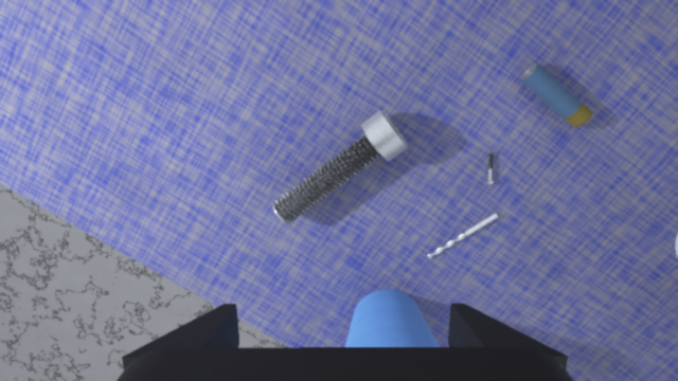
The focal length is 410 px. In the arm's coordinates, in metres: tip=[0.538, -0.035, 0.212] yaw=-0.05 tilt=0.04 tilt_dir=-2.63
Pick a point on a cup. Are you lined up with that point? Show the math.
Cup: at (389, 322)
Spot straight below the gripper: (349, 203)
Error right in the picture: about 0.027 m
Error up in the picture: about -0.065 m
Picture right, in the arm's axes = (cos(yaw), sin(yaw)) = (cos(-0.05), sin(-0.05)) = (0.999, -0.050)
Picture up, in the arm's axes = (-sin(yaw), cos(yaw)) = (0.050, 0.999)
Move = error right * picture right + error up * picture up = 0.027 * (0.999, -0.050) + (-0.065) * (0.050, 0.999) = (0.024, -0.066) m
Target = tip + move = (0.538, -0.035) + (0.024, -0.066) = (0.562, -0.101) m
Length of the move = sqrt(0.024^2 + (-0.066)^2) = 0.070 m
Lined up (within 0.02 m)? 0.070 >= 0.02, so no
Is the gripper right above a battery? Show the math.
Battery: at (555, 95)
Spot straight below the gripper: (349, 203)
Error right in the picture: about 0.132 m
Error up in the picture: about 0.079 m
Picture right, in the arm's axes = (cos(yaw), sin(yaw)) = (cos(-0.05), sin(-0.05)) = (0.999, -0.050)
Picture up, in the arm's axes = (-sin(yaw), cos(yaw)) = (0.050, 0.999)
Move = error right * picture right + error up * picture up = 0.132 * (0.999, -0.050) + 0.079 * (0.050, 0.999) = (0.136, 0.072) m
Target = tip + move = (0.538, -0.035) + (0.136, 0.072) = (0.674, 0.037) m
Length of the move = sqrt(0.136^2 + 0.072^2) = 0.154 m
Lined up (within 0.02 m)? 0.154 >= 0.02, so no
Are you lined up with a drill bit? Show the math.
Drill bit: at (465, 234)
Spot straight below the gripper: (349, 203)
Error right in the picture: about 0.086 m
Error up in the picture: about -0.023 m
Picture right, in the arm's axes = (cos(yaw), sin(yaw)) = (cos(-0.05), sin(-0.05)) = (0.999, -0.050)
Picture up, in the arm's axes = (-sin(yaw), cos(yaw)) = (0.050, 0.999)
Move = error right * picture right + error up * picture up = 0.086 * (0.999, -0.050) + (-0.023) * (0.050, 0.999) = (0.085, -0.027) m
Target = tip + move = (0.538, -0.035) + (0.085, -0.027) = (0.623, -0.062) m
Length of the move = sqrt(0.085^2 + (-0.027)^2) = 0.089 m
Lined up (within 0.02 m)? 0.089 >= 0.02, so no
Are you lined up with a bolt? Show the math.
Bolt: at (342, 166)
Spot straight below the gripper: (349, 203)
Error right in the picture: about -0.004 m
Error up in the picture: about 0.033 m
Picture right, in the arm's axes = (cos(yaw), sin(yaw)) = (cos(-0.05), sin(-0.05)) = (0.999, -0.050)
Picture up, in the arm's axes = (-sin(yaw), cos(yaw)) = (0.050, 0.999)
Move = error right * picture right + error up * picture up = -0.004 * (0.999, -0.050) + 0.033 * (0.050, 0.999) = (-0.002, 0.033) m
Target = tip + move = (0.538, -0.035) + (-0.002, 0.033) = (0.536, -0.002) m
Length of the move = sqrt((-0.002)^2 + 0.033^2) = 0.033 m
Lined up (within 0.02 m)? 0.033 >= 0.02, so no
